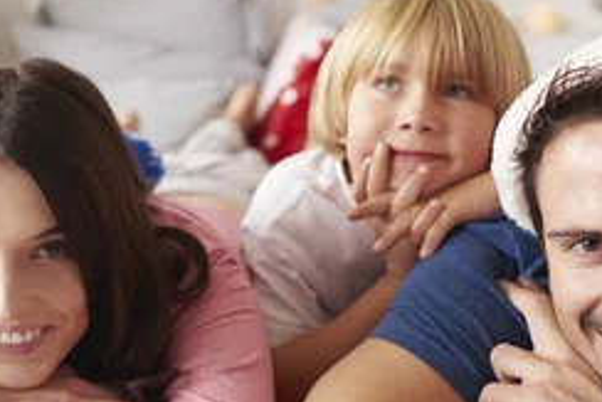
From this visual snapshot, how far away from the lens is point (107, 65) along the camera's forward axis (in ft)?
11.0

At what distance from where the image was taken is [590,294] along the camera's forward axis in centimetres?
119

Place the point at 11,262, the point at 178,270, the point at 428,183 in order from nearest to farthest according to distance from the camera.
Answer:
the point at 11,262
the point at 178,270
the point at 428,183

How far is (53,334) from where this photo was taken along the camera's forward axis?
1203 millimetres

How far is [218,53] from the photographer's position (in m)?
3.44

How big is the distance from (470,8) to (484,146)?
207 millimetres

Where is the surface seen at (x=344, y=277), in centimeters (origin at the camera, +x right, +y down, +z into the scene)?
(7, 12, 171)

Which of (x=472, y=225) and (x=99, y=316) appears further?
(x=472, y=225)

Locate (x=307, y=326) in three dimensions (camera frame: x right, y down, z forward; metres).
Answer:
(0.01, 0.19, 1.62)

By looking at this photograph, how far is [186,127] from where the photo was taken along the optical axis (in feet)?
10.1

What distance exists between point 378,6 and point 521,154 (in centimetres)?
52

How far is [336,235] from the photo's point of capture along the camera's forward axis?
66.2 inches

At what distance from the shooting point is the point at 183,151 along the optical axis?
2.96 m

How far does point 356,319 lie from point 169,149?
5.22 feet

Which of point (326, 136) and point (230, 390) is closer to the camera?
point (230, 390)

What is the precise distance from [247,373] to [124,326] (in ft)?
0.51

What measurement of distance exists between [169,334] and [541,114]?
0.49 metres

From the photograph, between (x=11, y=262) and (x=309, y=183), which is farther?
(x=309, y=183)

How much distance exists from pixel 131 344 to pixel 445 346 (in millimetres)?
369

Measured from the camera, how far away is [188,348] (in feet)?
4.19

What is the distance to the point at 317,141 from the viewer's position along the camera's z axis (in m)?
1.92

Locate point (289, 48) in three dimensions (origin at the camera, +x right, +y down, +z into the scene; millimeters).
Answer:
(-39, -456, 3282)

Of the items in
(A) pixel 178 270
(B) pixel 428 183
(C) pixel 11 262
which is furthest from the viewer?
(B) pixel 428 183
